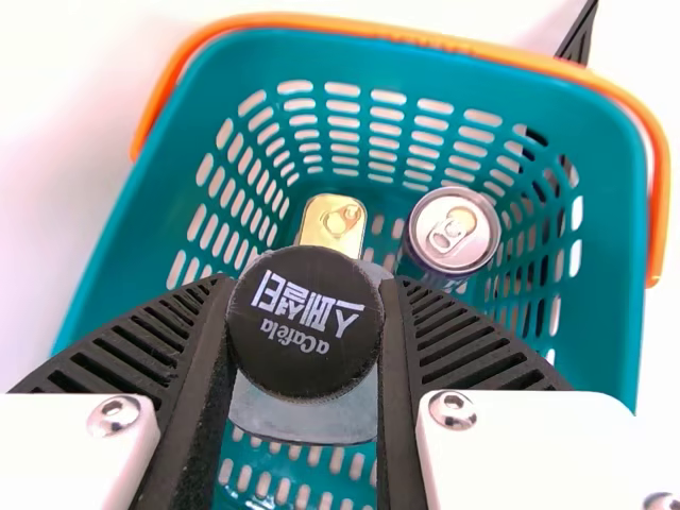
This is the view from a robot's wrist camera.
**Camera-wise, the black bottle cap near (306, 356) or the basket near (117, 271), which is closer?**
The black bottle cap is closer.

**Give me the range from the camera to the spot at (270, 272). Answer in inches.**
Roughly 4.1 in from the viewpoint.

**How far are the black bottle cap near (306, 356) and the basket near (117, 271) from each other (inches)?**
The distance is about 6.1 in.

